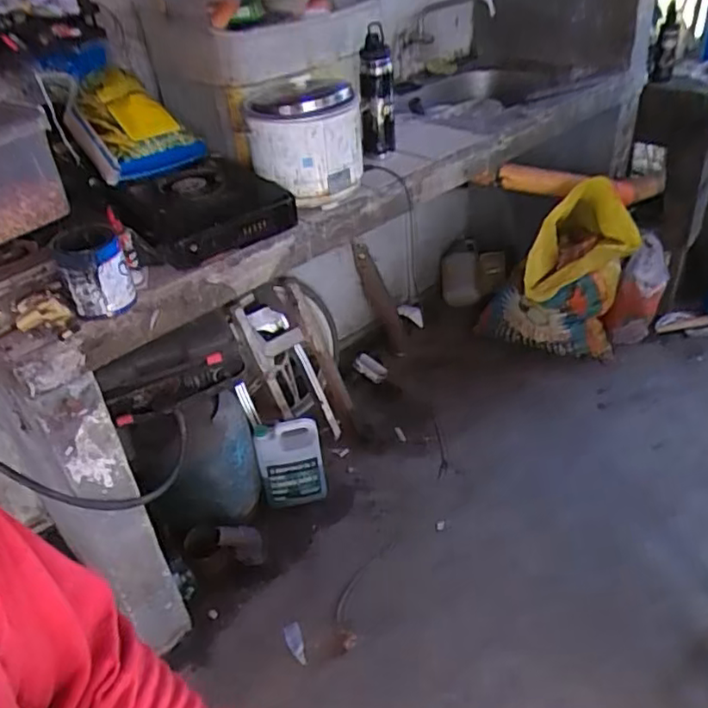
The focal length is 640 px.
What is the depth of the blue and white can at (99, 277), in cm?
105.6
